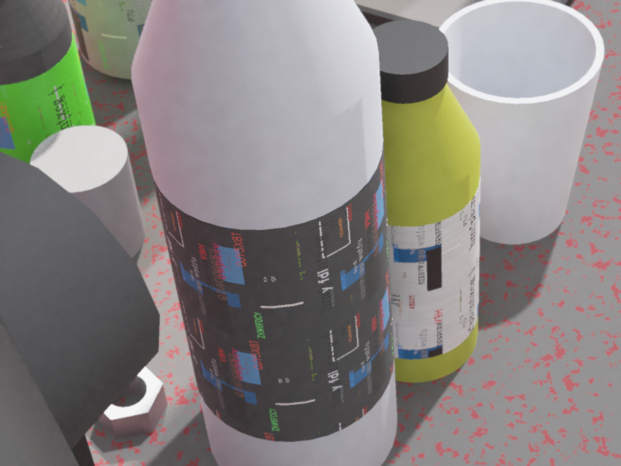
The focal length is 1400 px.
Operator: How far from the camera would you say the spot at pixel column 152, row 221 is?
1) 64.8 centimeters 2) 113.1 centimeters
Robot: 1
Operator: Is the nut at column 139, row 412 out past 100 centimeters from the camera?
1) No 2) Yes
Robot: 1
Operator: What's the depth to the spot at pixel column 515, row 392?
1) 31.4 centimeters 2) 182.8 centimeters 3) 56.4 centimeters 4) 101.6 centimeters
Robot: 3
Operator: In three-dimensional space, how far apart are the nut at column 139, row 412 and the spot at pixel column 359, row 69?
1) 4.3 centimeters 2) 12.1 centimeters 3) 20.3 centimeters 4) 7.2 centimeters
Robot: 3
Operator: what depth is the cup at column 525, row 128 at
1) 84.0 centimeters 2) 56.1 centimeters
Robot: 2
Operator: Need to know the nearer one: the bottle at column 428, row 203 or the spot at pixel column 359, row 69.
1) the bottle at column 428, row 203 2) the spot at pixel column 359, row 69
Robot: 2
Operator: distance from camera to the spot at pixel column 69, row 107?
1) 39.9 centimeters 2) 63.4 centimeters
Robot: 2
